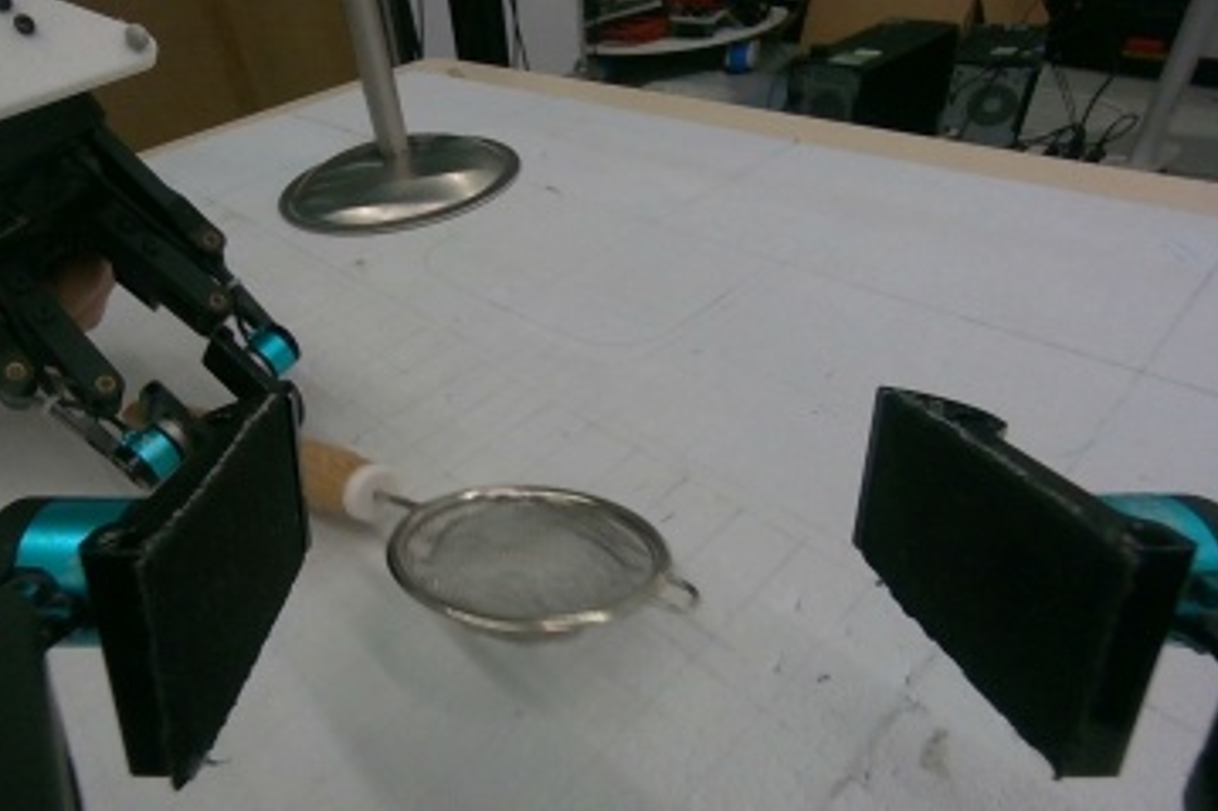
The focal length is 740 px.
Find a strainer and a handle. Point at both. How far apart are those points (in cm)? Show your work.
Strainer: at (534, 561), depth ≈ 19.2 cm
Handle: at (347, 483), depth ≈ 21.2 cm
Offset in the image plane ≈ 5.6 cm
Depth offset = 21.2 - 19.2 = 2.0 cm
Total distance = √(offset in the image plane² + depth offset²) = √(5.6² + 2.0²) = 5.9 cm
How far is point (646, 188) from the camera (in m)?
0.401
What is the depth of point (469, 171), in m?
0.441
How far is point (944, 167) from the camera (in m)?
0.373
